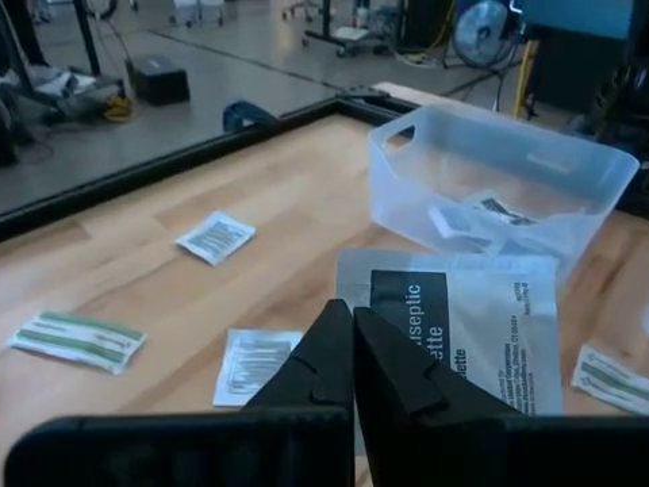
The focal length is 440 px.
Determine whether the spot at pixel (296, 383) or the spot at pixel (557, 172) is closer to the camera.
The spot at pixel (296, 383)

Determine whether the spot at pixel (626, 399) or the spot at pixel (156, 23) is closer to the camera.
The spot at pixel (626, 399)

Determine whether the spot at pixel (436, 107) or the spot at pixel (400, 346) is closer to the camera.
The spot at pixel (400, 346)

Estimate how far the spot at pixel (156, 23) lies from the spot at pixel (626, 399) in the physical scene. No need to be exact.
521 centimeters

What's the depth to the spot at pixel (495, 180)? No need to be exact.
48 centimeters

